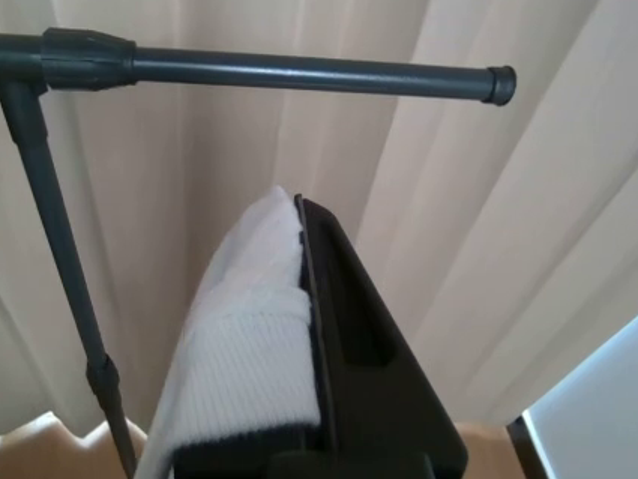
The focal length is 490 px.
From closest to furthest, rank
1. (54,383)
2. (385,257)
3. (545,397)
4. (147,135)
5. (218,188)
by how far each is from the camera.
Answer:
1. (147,135)
2. (218,188)
3. (385,257)
4. (54,383)
5. (545,397)

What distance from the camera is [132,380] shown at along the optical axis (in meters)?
1.052

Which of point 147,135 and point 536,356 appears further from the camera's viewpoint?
point 536,356

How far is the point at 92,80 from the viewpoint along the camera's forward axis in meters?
0.268

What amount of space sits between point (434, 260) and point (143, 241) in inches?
19.45

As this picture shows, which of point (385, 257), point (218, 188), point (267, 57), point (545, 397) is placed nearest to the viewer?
point (267, 57)

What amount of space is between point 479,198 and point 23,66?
2.162 feet

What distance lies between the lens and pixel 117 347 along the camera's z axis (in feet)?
3.108

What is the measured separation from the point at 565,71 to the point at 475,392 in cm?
89.2

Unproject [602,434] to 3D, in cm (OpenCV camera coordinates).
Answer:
(60.8, 42.2, 113.6)

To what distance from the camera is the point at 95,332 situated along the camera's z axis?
472 mm

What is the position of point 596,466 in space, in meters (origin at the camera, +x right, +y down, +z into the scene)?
(0.605, 0.499, 1.153)

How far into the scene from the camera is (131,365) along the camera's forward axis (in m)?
1.004

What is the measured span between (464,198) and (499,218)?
0.251 feet

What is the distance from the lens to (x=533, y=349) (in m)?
1.123

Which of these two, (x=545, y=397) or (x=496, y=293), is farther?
(x=545, y=397)

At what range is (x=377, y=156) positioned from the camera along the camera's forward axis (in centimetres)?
70.3

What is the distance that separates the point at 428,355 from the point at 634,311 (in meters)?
0.395

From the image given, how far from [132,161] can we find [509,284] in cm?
69.2

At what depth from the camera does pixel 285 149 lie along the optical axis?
0.689 m

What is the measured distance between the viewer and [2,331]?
3.075 feet

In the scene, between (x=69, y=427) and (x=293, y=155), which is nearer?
(x=293, y=155)

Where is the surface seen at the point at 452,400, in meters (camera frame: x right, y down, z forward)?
(0.342, 0.416, 1.315)
